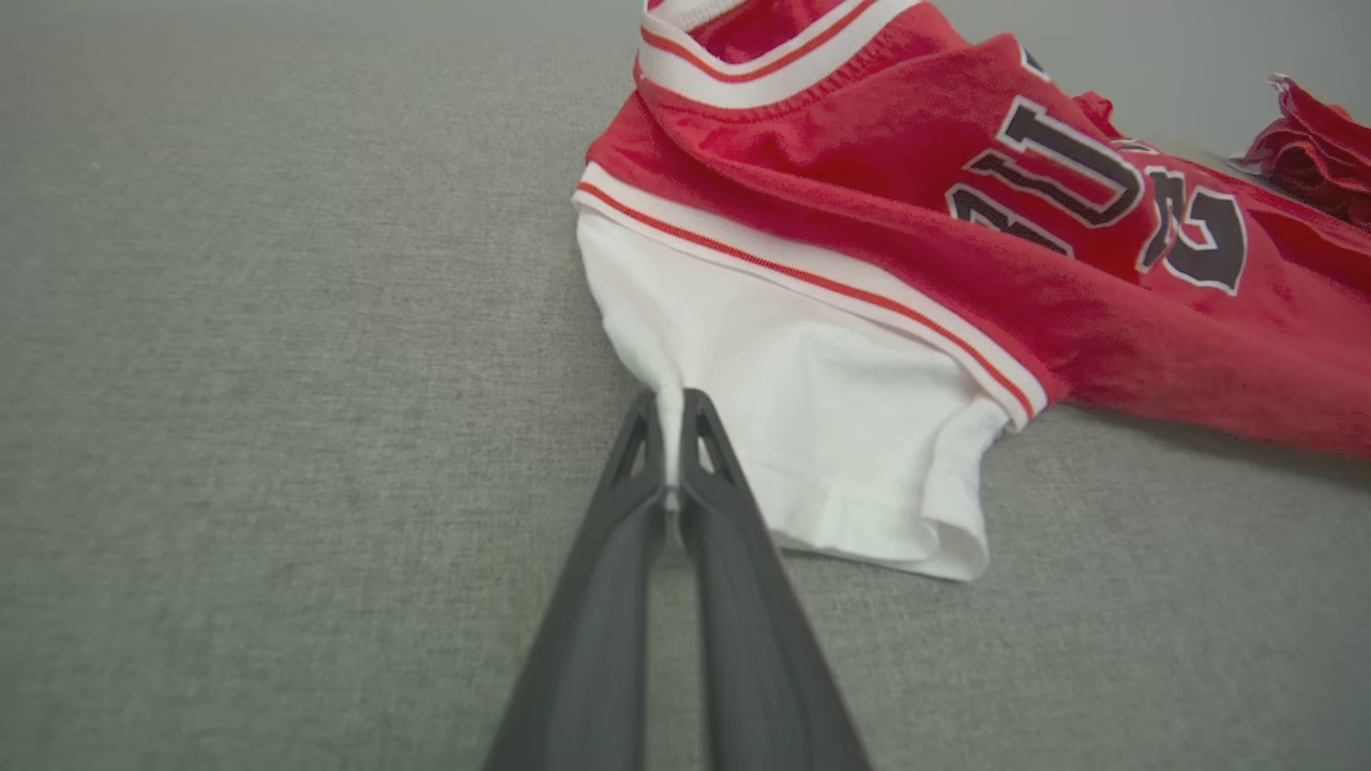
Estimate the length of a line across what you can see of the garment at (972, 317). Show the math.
Real size ≈ 14.5 cm
Edge pixels: (972, 45), (972, 577)
Apparent size = 577 - 45 = 532 px
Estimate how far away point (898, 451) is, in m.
0.141
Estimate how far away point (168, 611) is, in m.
0.098
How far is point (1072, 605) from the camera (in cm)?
13.0
